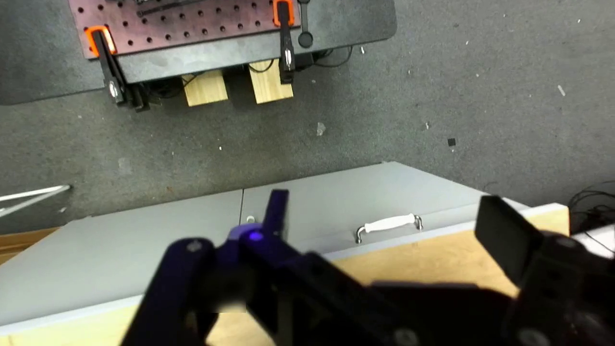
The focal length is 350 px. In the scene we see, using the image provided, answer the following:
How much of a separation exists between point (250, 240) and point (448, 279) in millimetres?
641

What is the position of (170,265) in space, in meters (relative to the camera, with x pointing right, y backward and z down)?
(-0.039, -0.099, 0.026)

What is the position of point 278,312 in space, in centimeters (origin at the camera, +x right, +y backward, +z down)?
(-0.9, -10.0, 3.9)

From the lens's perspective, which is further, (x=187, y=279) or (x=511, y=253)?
(x=511, y=253)

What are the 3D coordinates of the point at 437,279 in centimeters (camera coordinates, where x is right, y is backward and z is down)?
(23.9, -66.0, 19.6)

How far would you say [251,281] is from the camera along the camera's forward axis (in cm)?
11.4

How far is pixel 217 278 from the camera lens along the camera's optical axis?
10.9 cm

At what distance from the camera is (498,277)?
676 mm

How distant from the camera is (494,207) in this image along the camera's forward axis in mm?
145

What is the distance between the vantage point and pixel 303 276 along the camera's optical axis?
0.088 m

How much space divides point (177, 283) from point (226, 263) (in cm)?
2.1

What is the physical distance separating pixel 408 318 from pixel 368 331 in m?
0.010

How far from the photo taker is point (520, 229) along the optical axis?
127 millimetres

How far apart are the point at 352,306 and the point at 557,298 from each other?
0.157 feet

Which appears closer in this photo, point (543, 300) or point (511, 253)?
point (543, 300)

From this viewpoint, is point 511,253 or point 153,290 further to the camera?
point 511,253

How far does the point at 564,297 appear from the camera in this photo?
0.082m

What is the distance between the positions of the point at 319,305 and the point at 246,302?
0.043m

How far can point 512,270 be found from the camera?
0.130 metres

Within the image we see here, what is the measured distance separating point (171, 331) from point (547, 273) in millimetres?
93

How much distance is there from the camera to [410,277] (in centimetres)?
65.3
